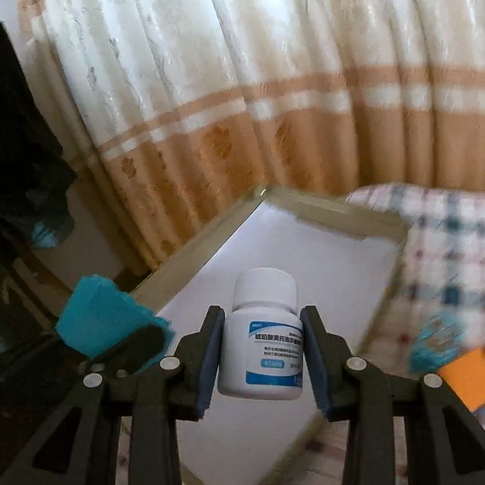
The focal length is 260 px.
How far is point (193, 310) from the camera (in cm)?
26.0
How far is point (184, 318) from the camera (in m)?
0.255
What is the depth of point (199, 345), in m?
0.090
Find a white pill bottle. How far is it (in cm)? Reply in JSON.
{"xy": [261, 360], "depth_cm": 9.1}
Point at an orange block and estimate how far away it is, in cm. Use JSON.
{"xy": [467, 378], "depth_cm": 11.5}
